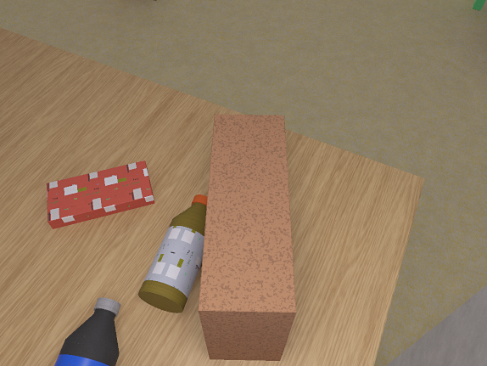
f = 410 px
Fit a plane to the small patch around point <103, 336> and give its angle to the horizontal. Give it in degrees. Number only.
45

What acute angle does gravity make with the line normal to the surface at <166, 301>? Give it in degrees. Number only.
89

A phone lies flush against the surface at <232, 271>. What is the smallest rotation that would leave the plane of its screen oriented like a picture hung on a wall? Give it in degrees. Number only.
90

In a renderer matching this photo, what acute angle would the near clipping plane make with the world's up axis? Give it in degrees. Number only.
55

